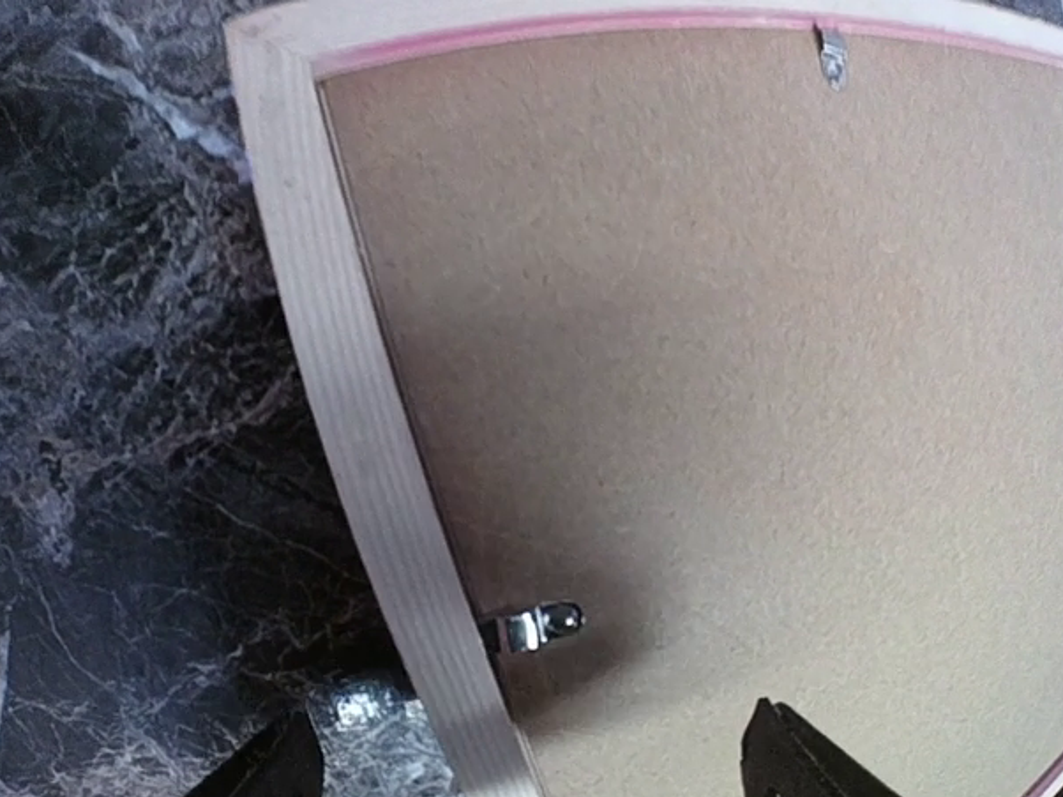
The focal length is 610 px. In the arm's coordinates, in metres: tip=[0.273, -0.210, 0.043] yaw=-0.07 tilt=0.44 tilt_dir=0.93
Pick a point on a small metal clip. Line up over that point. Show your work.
Small metal clip: pixel (521, 631)
Spot straight below the gripper: (508, 694)
Gap right in the image ≈ 0.005 m
Gap up in the image ≈ 0.009 m
Image right, in the arm's axes = (cos(yaw), sin(yaw)) = (cos(-0.07), sin(-0.07)) = (0.998, -0.070)
Image up, in the arm's axes = (-sin(yaw), cos(yaw)) = (0.070, 0.998)
Move = gap right × image right + gap up × image up = 0.005 × (0.998, -0.070) + 0.009 × (0.070, 0.998) = (0.006, 0.009) m
Target = tip + move = (0.273, -0.210) + (0.006, 0.009) = (0.279, -0.201) m
Length of the move = √(0.006² + 0.009²) = 0.011 m
Already lined up (within 0.02 m)? 0.011 < 0.02, so yes
